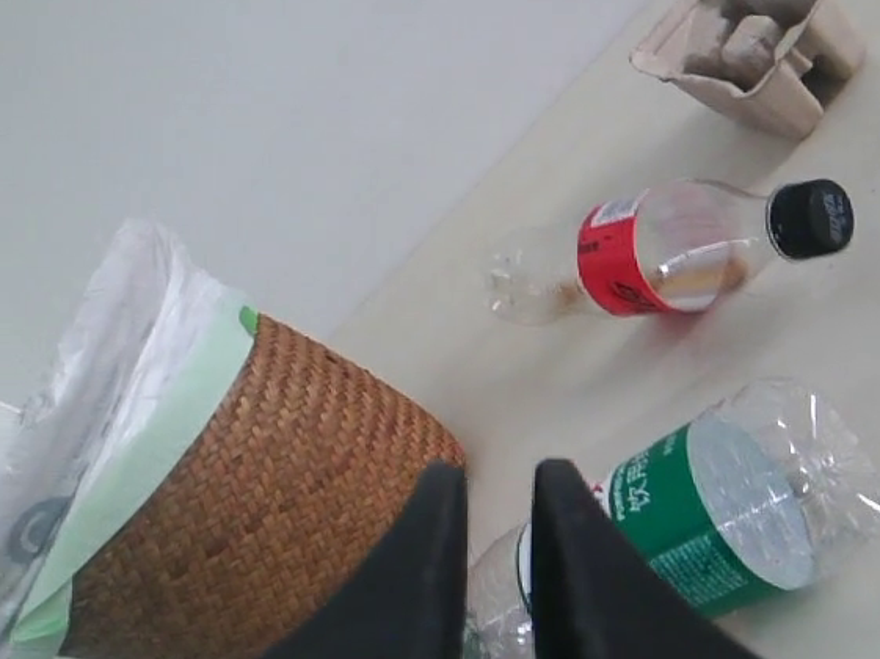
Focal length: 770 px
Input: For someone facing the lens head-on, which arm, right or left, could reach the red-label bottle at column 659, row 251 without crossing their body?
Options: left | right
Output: left
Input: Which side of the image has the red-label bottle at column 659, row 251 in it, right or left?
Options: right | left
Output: right
